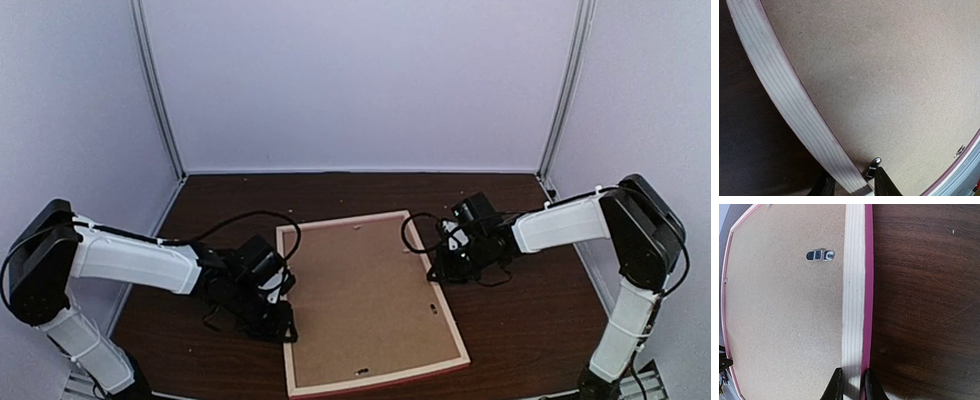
Tell me how far into the scene the table @ (923, 306) sits, measured from the camera. Answer in cm. Round it. Write numbers in words.
Eight centimetres
The point at (908, 269) — depth in cm? Round it. Write numbers in words.
Nine centimetres
Find the real distance, not the image one, between the backing board @ (784, 318) and the point at (759, 227). Answer in cm. Round it. Write numbers in words.
Fifteen centimetres
What's the z-distance of the point at (759, 227) from the camera in cm? Round it. Write numbers in words.
Fifteen centimetres
Which would the camera see as farther away: the point at (895, 278) or the backing board @ (784, 318)?
The backing board @ (784, 318)
How far back from the lens is the point at (733, 341) in cm? Round it. Write numbers in words.
Nineteen centimetres
